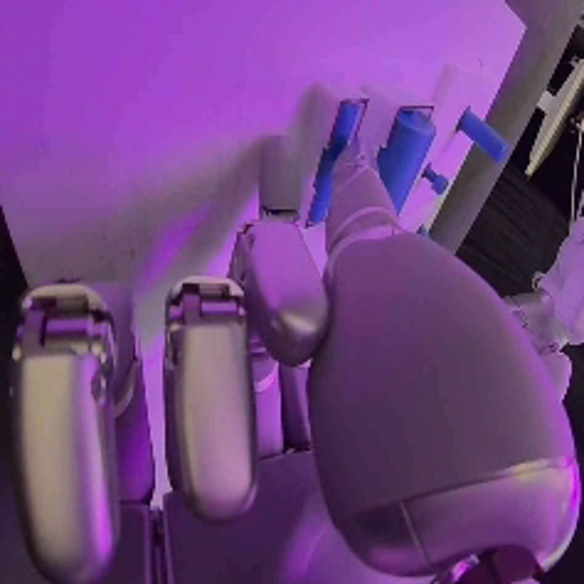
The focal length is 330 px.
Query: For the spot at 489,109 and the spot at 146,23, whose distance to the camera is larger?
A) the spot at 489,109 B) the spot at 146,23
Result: A
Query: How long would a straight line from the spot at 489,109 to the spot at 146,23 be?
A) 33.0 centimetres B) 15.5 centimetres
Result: A
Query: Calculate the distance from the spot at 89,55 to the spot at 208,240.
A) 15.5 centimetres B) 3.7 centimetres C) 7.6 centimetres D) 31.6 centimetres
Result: C
